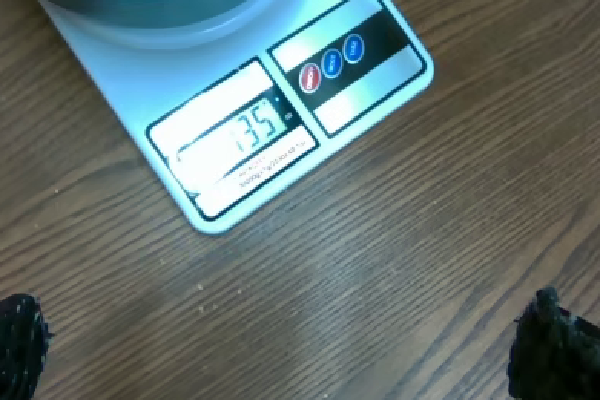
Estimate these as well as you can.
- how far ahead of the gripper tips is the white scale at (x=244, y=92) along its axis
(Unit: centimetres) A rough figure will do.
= 17
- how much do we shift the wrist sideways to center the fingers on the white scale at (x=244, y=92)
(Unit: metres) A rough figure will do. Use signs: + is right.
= -0.02
